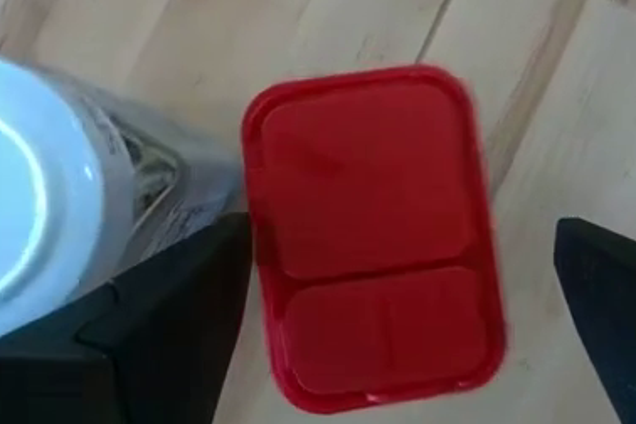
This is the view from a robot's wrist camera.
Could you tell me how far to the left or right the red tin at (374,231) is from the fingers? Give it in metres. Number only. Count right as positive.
-0.007

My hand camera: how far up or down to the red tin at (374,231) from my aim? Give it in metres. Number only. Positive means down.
-0.003

